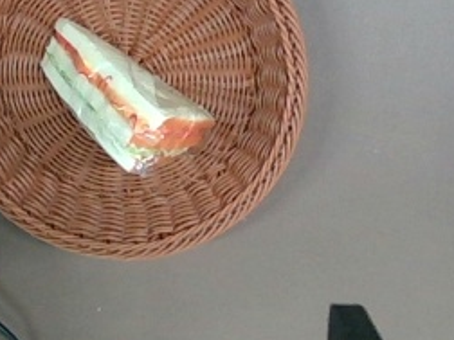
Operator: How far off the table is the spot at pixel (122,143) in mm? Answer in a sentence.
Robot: It's 121 millimetres up.
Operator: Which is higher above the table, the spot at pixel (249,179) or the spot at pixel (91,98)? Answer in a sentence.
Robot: It's the spot at pixel (91,98).
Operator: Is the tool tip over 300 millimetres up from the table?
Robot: yep
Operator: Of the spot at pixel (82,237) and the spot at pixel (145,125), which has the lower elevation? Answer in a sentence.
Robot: It's the spot at pixel (82,237).
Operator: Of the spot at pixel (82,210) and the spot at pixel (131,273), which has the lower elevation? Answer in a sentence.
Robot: The spot at pixel (131,273) is lower.
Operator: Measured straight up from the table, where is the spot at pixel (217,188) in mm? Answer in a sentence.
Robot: Its height is 32 millimetres.
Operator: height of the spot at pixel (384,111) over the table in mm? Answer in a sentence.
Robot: It's 0 millimetres up.
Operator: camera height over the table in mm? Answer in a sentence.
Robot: It's 592 millimetres up.
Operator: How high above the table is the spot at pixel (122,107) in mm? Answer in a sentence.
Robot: Its height is 110 millimetres.
